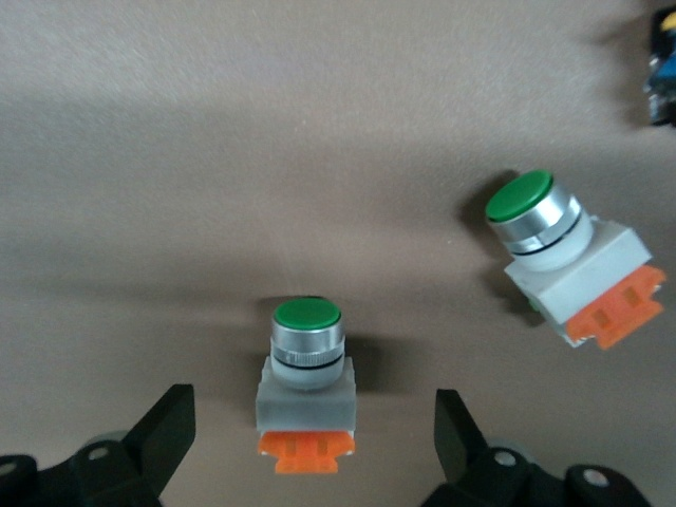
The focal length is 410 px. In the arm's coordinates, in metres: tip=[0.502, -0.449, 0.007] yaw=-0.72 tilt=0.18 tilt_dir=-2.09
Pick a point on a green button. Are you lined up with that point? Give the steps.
Green button: at (520, 195)
Going straight down, the gripper lands at: (315, 412)
Offset right in the picture ≈ 0.072 m
Offset up in the picture ≈ 0.087 m
Picture right, in the arm's axes = (cos(yaw), sin(yaw)) = (cos(-0.72), sin(-0.72)) = (0.752, -0.659)
Picture up, in the arm's axes = (-sin(yaw), cos(yaw)) = (0.659, 0.752)
Move = offset right · picture right + offset up · picture up = 0.072 · (0.752, -0.659) + 0.087 · (0.659, 0.752) = (0.111, 0.018) m
Target = tip + move = (0.502, -0.449) + (0.111, 0.018) = (0.613, -0.431) m
Distance to move = √(0.111² + 0.018²) = 0.112 m
Lined up (within 0.02 m)? 0.112 ≥ 0.02, so no
